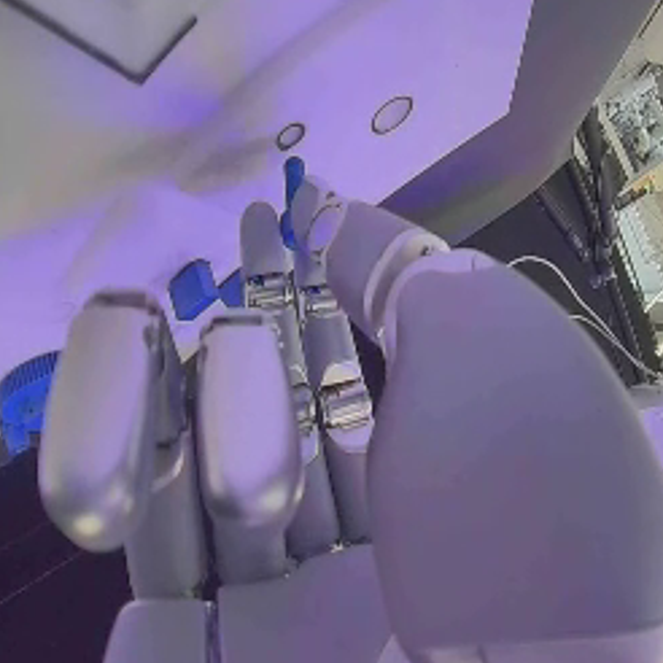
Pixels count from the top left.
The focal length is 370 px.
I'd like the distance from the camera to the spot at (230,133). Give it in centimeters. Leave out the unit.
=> 12.4
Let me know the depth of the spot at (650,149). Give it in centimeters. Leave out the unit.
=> 228.1
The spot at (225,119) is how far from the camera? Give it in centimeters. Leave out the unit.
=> 11.7
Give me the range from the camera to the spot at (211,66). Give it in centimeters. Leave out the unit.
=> 9.5
